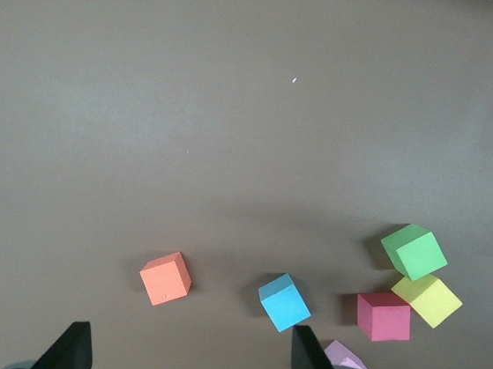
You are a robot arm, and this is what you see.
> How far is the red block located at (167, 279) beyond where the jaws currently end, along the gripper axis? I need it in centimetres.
37.1cm
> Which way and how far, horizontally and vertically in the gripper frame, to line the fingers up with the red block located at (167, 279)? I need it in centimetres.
6.4cm to the left / 7.5cm down
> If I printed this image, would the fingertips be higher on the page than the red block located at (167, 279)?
no
